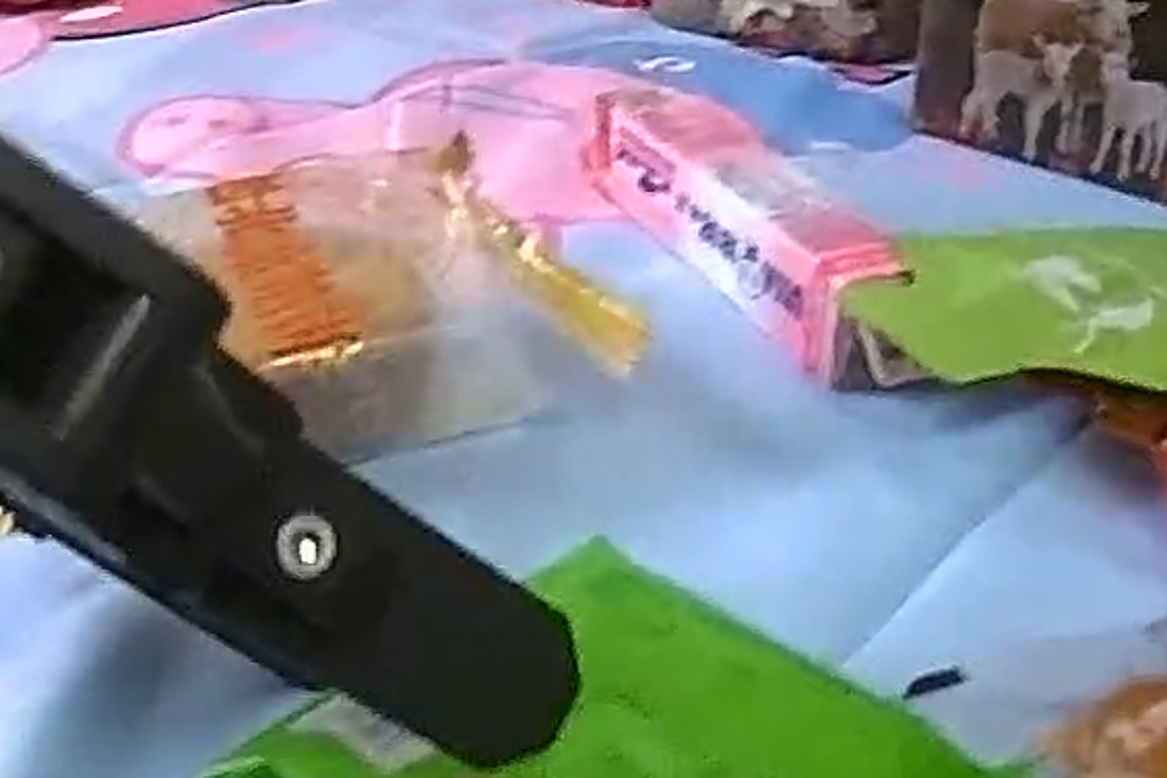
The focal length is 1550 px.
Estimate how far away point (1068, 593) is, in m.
0.230
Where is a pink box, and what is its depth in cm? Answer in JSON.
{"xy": [748, 223], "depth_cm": 29.8}
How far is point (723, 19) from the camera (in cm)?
50.3
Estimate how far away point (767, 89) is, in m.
0.440
